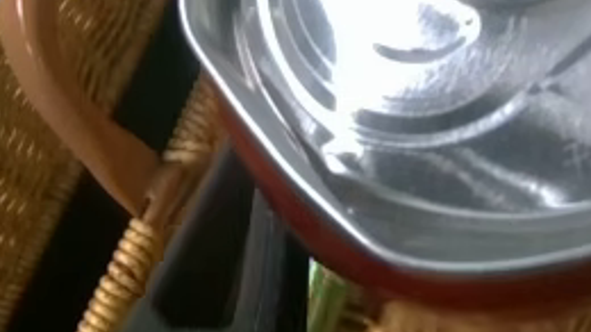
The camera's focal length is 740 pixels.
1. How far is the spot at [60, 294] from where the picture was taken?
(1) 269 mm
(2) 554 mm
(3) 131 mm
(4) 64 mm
(1) 269 mm
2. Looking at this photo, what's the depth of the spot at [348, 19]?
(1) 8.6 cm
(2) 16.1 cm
(1) 8.6 cm
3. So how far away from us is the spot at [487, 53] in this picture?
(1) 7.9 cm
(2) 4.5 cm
(1) 7.9 cm
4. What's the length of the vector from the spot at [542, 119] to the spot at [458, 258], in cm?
1.8 cm
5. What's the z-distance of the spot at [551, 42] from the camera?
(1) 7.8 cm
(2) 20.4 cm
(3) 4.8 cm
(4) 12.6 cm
(1) 7.8 cm
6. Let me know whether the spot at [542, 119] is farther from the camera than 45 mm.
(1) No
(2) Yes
(2) Yes
